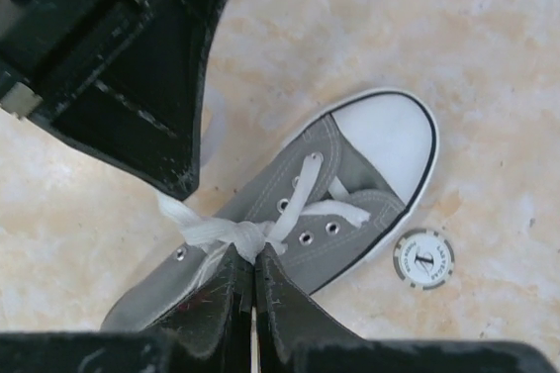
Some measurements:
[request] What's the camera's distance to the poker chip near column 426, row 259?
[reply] It's 28.3 centimeters away.
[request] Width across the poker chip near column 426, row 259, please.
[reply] That'd be about 4.0 centimeters.
